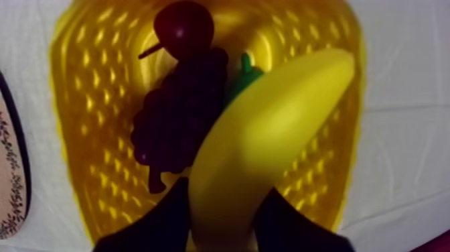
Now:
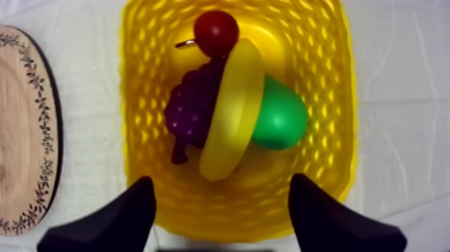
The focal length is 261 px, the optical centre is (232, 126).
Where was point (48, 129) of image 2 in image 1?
[10, 144]
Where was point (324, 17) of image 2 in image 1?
[332, 33]
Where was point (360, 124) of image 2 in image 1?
hidden
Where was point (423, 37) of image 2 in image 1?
[438, 35]
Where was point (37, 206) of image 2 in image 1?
[14, 215]
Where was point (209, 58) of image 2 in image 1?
[177, 61]
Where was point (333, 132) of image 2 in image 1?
[320, 167]
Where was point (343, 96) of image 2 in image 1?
[340, 137]
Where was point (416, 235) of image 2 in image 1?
[393, 234]
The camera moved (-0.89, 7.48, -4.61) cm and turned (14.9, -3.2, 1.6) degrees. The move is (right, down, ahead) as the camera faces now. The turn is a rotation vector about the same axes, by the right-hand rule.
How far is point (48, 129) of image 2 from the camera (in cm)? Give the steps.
Same point in image 1: (10, 144)
Lens distortion: too large to triangulate
Depth by eye ~ 25.0 cm
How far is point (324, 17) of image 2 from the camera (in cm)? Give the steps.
Same point in image 1: (332, 33)
Lens distortion: too large to triangulate
Depth by eye ~ 21.1 cm
